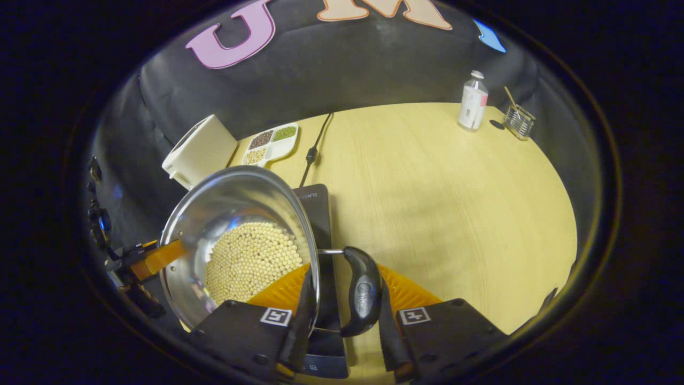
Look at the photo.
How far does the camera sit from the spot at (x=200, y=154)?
30 cm.
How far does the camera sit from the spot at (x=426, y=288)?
18 cm.
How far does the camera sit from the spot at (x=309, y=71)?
33 cm.
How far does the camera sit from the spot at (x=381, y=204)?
27 cm.
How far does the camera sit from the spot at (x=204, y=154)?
32 cm.
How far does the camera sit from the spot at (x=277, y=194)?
16 cm.
